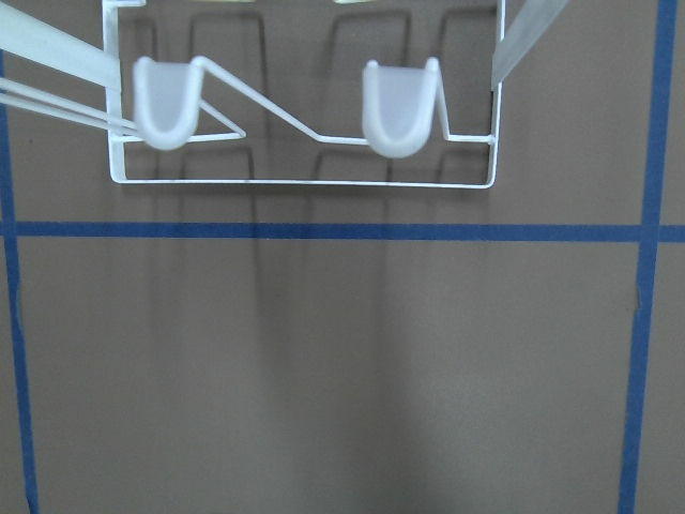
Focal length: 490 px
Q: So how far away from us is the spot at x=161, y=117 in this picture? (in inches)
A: 5.7 inches
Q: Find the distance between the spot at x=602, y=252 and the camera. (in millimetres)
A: 287 millimetres
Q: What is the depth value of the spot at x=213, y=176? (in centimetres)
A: 30.7 centimetres
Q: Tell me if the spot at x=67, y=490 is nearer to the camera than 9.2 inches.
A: No
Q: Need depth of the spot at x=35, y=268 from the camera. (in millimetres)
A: 332 millimetres
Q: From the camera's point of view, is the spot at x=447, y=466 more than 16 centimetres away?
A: Yes
